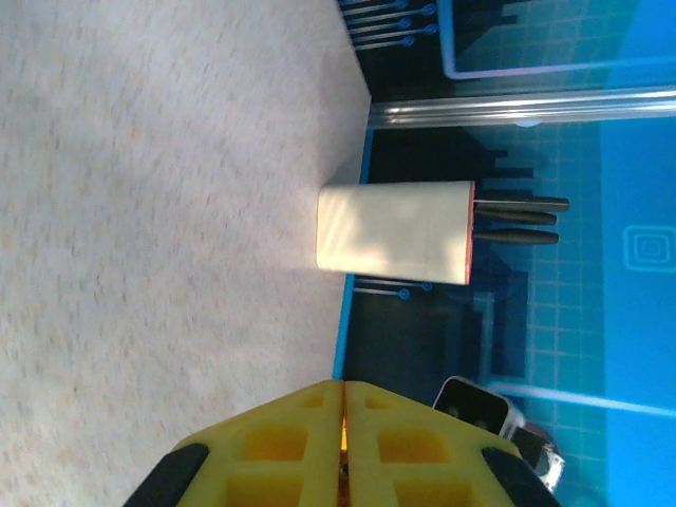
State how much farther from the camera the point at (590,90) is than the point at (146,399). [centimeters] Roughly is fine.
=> 43
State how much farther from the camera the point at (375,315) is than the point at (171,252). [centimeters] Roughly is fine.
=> 45
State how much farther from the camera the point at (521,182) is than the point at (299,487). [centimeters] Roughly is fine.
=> 69
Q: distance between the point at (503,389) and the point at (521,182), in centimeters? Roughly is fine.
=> 36
